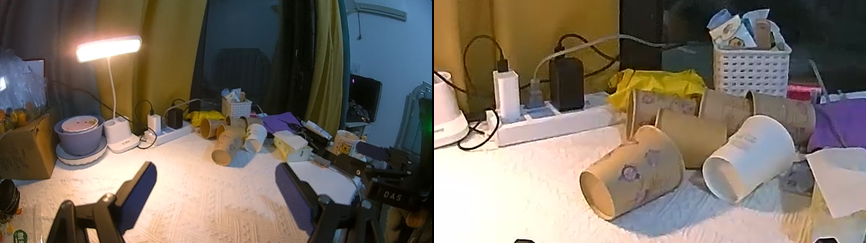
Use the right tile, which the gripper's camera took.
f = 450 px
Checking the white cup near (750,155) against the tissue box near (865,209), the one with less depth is the tissue box.
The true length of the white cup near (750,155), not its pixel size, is 0.100 meters.
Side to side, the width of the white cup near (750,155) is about 0.059 meters.
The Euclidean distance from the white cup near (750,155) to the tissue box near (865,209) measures 0.135 meters.
